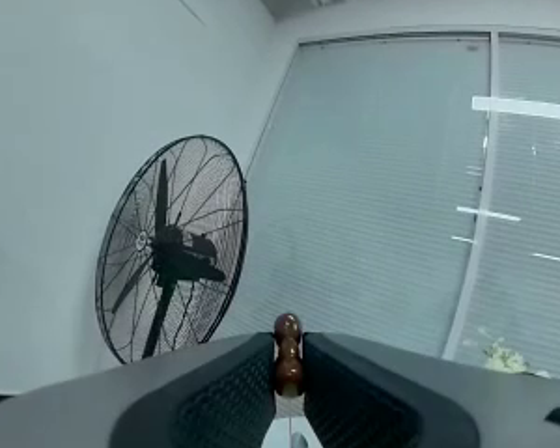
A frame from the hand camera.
<question>In the actual world, pixel 90,224 is how far from pixel 213,322?</question>
<answer>around 33.3in</answer>
<question>What distance is there between pixel 189,96 and pixel 551,254?</question>
<answer>around 67.7in</answer>
<question>Of pixel 551,254 and pixel 90,224, which has the smaller depth?</question>
<answer>pixel 551,254</answer>
<question>Say whether pixel 189,96 is located less than 100in from the camera that shot this.</question>
<answer>yes</answer>
<question>How long would a straight line from pixel 510,73 to pixel 159,344 be?</question>
<answer>around 70.0in</answer>
<question>Now determine: pixel 213,322 or pixel 381,109, which is farther from the camera?</question>
<answer>pixel 381,109</answer>
